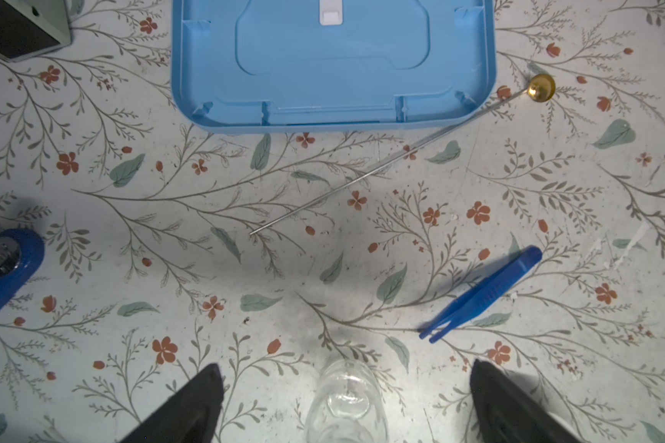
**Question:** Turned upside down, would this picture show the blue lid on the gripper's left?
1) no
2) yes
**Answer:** 1

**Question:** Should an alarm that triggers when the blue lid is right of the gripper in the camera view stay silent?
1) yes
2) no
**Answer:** 1

